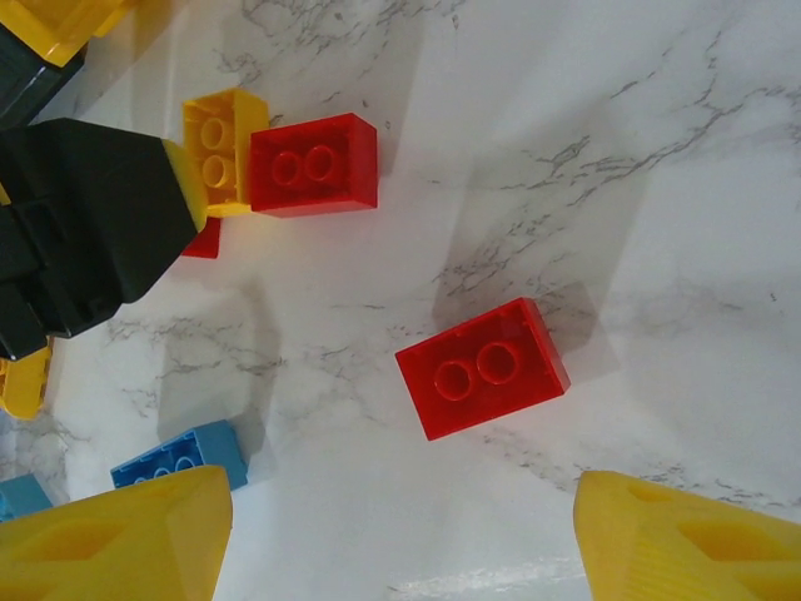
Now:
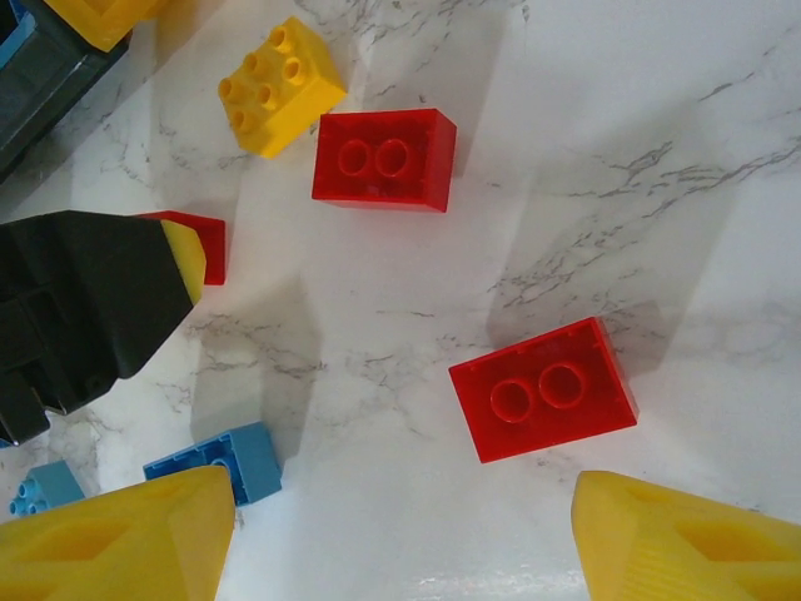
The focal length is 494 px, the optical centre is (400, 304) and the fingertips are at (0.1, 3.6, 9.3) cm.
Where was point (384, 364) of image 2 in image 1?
[340, 357]
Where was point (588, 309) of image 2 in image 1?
[523, 293]
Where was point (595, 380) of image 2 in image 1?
[526, 356]
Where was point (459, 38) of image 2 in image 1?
[397, 45]
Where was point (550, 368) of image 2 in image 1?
[486, 348]
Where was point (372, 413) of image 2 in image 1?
[331, 404]
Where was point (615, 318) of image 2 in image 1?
[547, 300]
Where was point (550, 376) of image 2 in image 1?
[486, 355]
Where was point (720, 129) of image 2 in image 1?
[629, 123]
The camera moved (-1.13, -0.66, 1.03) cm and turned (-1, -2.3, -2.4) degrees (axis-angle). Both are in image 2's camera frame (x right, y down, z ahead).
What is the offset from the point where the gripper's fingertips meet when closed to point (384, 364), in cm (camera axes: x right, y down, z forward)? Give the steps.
Same point in image 1: (340, 357)
Lens distortion: small
With the camera's turn undone = (340, 357) rotated by (1, 2.3, 2.4) degrees = (358, 346)
Disparity in x = 358 − 384 = -26 px
Pixels from centre = 358 − 400 = -42 px
Depth = (focal length × move right − pixels from centre × move ahead) ÷ disparity = (494 × (-1.13) − (-42) × 1.03) ÷ (-26) = (-558.22 − (-43.26)) ÷ (-26) = -514.96 ÷ (-26) = 19.8 cm
Right of the camera = (x − centre x) × depth ÷ focal length = (384 − 400) × 19.8 ÷ 494 = -0.6 cm
Down from the camera = (y − centre y) × depth ÷ focal length = (364 − 304) × 19.8 ÷ 494 = 2.4 cm
From the fingertips = (right, down, depth) − fingertips = (-0.6, 2.4, 19.8) − (0.1, 3.6, 9.3) = (-0.7, -1.2, 10.5) cm
If I closed now, would that point be between the fingertips? no
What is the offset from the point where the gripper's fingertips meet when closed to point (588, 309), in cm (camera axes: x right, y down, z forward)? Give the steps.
Same point in image 1: (523, 293)
Lens distortion: small
With the camera's turn undone = (523, 293) rotated by (1, 2.3, 2.4) degrees = (545, 290)
Disparity in x = 545 − 588 = -43 px
Pixels from centre = 545 − 400 = 145 px
Depth = (focal length × move right − pixels from centre × move ahead) ÷ disparity = (494 × (-1.13) − 145 × 1.03) ÷ (-43) = (-558.22 − 149.35) ÷ (-43) = -707.57 ÷ (-43) = 16.5 cm
Right of the camera = (x − centre x) × depth ÷ focal length = (588 − 400) × 16.5 ÷ 494 = 6.3 cm
Down from the camera = (y − centre y) × depth ÷ focal length = (309 − 304) × 16.5 ÷ 494 = 0.2 cm
From the fingertips = (right, down, depth) − fingertips = (6.3, 0.2, 16.5) − (0.1, 3.6, 9.3) = (6.2, -3.4, 7.2) cm
If I closed now, would that point be between the fingertips? no
